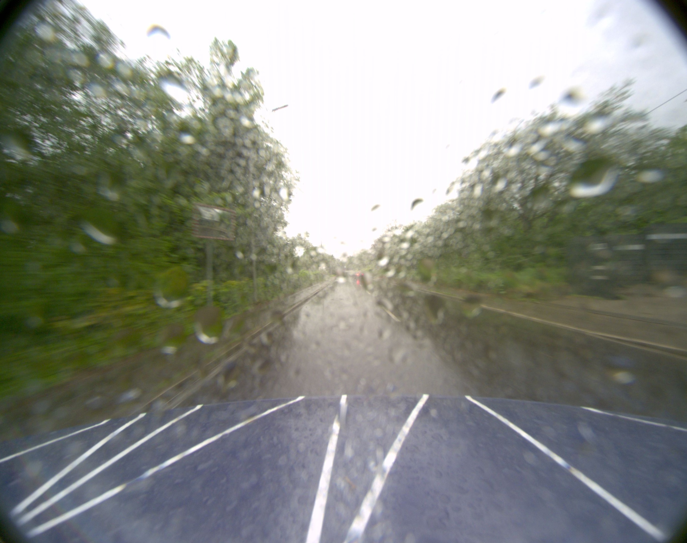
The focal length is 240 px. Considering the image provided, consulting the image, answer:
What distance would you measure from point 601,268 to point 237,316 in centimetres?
1278

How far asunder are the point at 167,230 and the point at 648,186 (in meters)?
22.5

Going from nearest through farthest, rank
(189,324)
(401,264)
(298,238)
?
(189,324) < (298,238) < (401,264)

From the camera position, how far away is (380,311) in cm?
991

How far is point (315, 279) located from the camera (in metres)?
30.1

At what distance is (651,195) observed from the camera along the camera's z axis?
1040 centimetres

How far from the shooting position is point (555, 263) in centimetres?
1242

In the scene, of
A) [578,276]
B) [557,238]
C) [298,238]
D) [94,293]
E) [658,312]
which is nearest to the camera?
[94,293]

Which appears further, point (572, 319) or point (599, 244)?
point (599, 244)

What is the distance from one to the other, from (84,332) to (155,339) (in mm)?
1155

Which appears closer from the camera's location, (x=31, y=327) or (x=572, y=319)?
(x=31, y=327)

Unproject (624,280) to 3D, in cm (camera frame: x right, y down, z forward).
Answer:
(1106, 25, 953)

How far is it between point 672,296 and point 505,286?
4.64 meters

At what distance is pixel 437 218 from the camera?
81.7 ft

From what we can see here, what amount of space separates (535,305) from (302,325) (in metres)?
9.03

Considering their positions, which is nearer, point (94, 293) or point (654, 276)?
point (94, 293)

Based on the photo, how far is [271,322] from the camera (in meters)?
7.72

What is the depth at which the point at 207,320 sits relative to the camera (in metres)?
6.88

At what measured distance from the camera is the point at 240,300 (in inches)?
342

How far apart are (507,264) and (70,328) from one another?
1662 cm

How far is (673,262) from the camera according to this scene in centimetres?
934

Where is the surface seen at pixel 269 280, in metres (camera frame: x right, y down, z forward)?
(-4.11, 0.32, 13.10)

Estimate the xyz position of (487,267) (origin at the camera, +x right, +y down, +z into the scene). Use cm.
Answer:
(852, -37, 1442)
